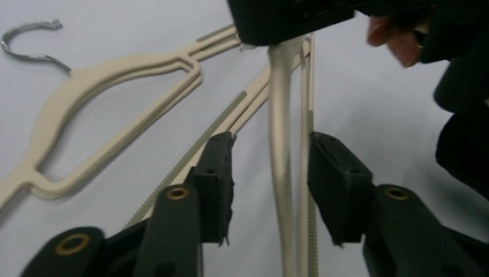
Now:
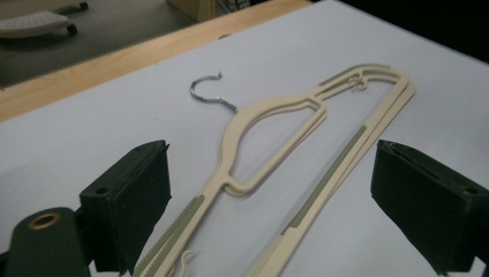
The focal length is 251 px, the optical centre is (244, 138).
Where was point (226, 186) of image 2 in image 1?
[31, 186]
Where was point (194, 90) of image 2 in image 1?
[9, 45]
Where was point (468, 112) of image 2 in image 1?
[359, 74]
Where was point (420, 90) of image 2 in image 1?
[315, 49]
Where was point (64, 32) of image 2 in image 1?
out of view
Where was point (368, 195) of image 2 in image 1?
[238, 178]
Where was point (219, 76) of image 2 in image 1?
[57, 25]
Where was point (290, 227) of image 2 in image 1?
hidden
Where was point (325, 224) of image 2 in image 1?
hidden
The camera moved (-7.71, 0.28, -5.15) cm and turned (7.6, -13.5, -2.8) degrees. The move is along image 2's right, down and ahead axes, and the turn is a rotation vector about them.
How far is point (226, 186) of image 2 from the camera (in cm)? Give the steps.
Same point in image 1: (31, 186)
Lens distortion: small
Corrected for the turn = (31, 186) rotated by (-7.6, 13.5, 2.8) degrees = (110, 204)
Disparity in x = 110 − 226 = -116 px
Pixels from centre = 110 − 244 = -134 px
Depth = (focal length × move right − pixels from centre × move ahead) / disparity = (251 × (-7.71) − (-134) × (-5.15)) / (-116) = (-1935.21 − 690.1) / (-116) = -2625.31 / (-116) = 22.6 cm
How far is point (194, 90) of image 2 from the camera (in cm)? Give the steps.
Same point in image 1: (9, 45)
Lens distortion: small
Corrected for the turn = (9, 45) rotated by (-7.6, 13.5, 2.8) degrees = (110, 85)
Disparity in x = 110 − 194 = -84 px
Pixels from centre = 110 − 244 = -134 px
Depth = (focal length × move right − pixels from centre × move ahead) / disparity = (251 × (-7.71) − (-134) × (-5.15)) / (-84) = (-1935.21 − 690.1) / (-84) = -2625.31 / (-84) = 31.3 cm
